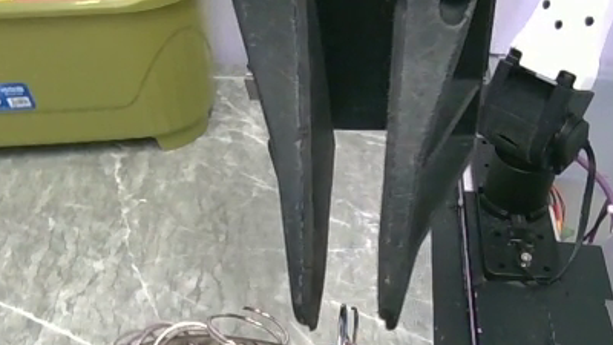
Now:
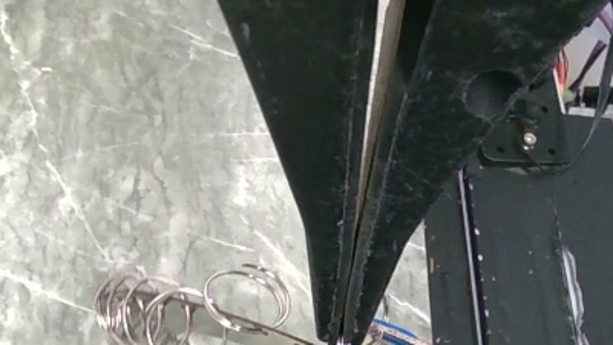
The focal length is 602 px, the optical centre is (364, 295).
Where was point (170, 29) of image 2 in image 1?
[240, 175]
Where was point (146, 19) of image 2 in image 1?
[222, 168]
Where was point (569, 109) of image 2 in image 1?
[564, 239]
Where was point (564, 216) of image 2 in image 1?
[558, 321]
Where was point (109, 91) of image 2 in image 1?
[187, 216]
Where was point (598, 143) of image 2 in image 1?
[587, 262]
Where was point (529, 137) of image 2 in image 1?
[526, 255]
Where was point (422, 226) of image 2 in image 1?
[431, 324]
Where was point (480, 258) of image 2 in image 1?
out of view
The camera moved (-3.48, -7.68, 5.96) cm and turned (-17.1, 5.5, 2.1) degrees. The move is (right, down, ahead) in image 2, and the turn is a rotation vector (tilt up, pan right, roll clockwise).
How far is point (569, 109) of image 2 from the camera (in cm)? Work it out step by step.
Same point in image 1: (564, 239)
Lens distortion: small
Corrected for the turn = (564, 239) rotated by (17.1, -5.5, -2.1) degrees = (508, 44)
Disparity in y = 44 - 109 = -65 px
Pixels from centre = 44 - 295 = -251 px
Depth = (focal length * move down - pixels from centre * move ahead) / disparity = (602 * (-7.68) - (-251) * 5.96) / (-65) = (-4623.36 - (-1495.96)) / (-65) = -3127.4 / (-65) = 48.1 cm
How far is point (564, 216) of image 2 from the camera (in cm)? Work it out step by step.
Same point in image 1: (558, 321)
Lens distortion: small
Corrected for the turn = (558, 321) rotated by (17.1, -5.5, -2.1) degrees = (498, 133)
Disparity in y = 133 - 216 = -83 px
Pixels from centre = 133 - 295 = -162 px
Depth = (focal length * move down - pixels from centre * move ahead) / disparity = (602 * (-7.68) - (-162) * 5.96) / (-83) = (-4623.36 - (-965.52)) / (-83) = -3657.84 / (-83) = 44.1 cm
